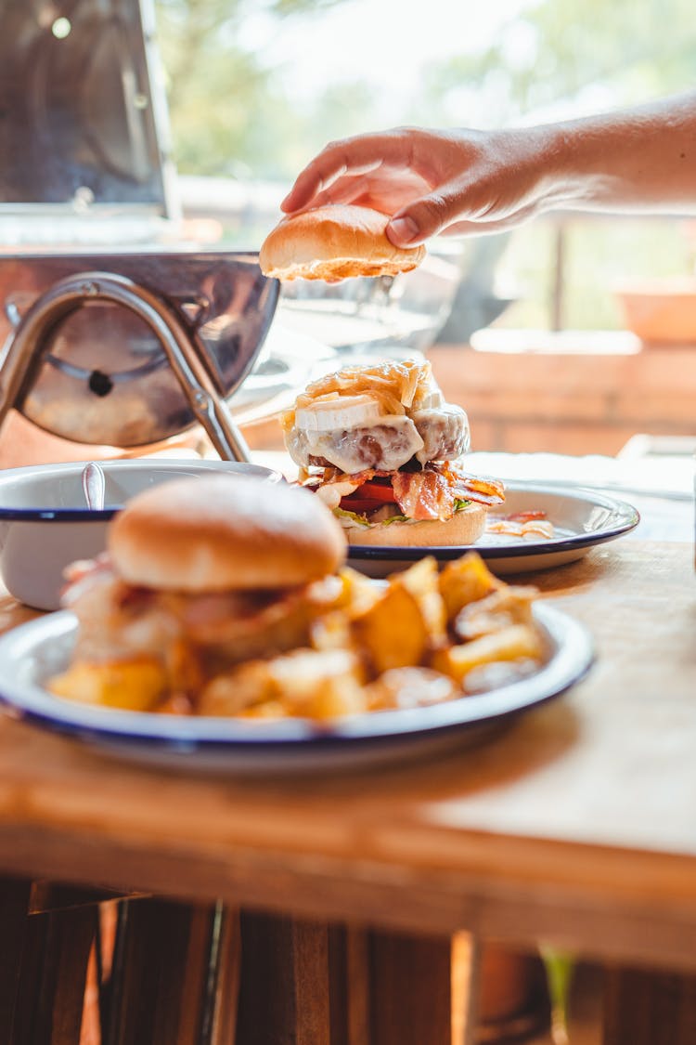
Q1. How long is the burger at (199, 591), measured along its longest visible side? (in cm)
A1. Taking its longest dimension, the burger at (199, 591) measures about 13.2 cm.

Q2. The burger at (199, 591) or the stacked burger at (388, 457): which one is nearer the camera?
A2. Of the burger at (199, 591) and the stacked burger at (388, 457), the shallower in depth is the burger.

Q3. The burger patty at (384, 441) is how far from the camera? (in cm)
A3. The burger patty at (384, 441) lies at roughly 107.8 cm from the camera.

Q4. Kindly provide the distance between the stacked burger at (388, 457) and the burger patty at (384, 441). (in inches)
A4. Measured point to point, the stacked burger at (388, 457) and the burger patty at (384, 441) are 0.4 in apart.

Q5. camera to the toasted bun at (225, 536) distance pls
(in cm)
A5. The depth of the toasted bun at (225, 536) is 72.2 cm.

